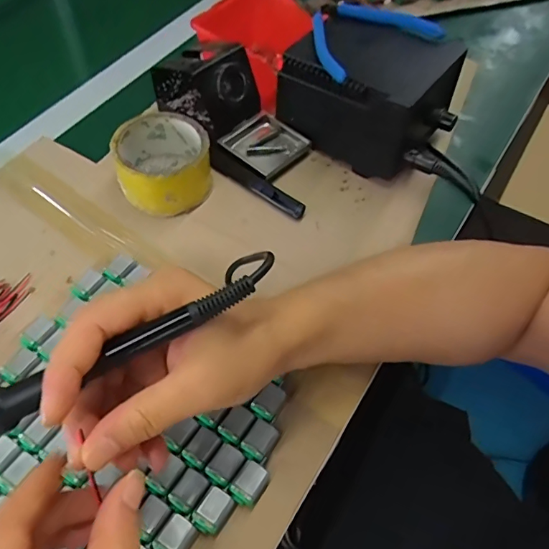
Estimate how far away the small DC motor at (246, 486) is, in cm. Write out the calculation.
Edge pixels: (261, 466), (237, 503)
Physical span ≈ 3.0 cm
Apparent span = √((261 − 237)² + (503 − 466)²) = 44 px
Focal length ≈ 470 px
Distance from the camera = focal length × physical span ÷ apparent span = 470 × 3.0 ÷ 44 = 32.0 cm
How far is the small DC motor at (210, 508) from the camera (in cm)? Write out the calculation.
Edge pixels: (227, 493), (200, 531)
Physical span ≈ 3.1 cm
Apparent span = √((227 − 200)² + (531 − 493)²) = 47 px
Distance from the camera = focal length × physical span ÷ apparent span = 470 × 3.1 ÷ 47 = 31.0 cm
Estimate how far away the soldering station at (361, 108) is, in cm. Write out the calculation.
Edge pixels: (278, 78), (447, 113)
Physical span ≈ 17.0 cm
Apparent span = √((447 − 278)² + (113 − 78)²) = 173 px
Distance from the camera = focal length × physical span ÷ apparent span = 470 × 17.0 ÷ 173 = 46.2 cm
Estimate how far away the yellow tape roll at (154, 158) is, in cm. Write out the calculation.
Edge pixels: (160, 111), (160, 217)
Physical span ≈ 9.8 cm
Apparent span = 217 − 111 = 106 px
Distance from the camera = focal length × physical span ÷ apparent span = 470 × 9.8 ÷ 106 = 43.5 cm
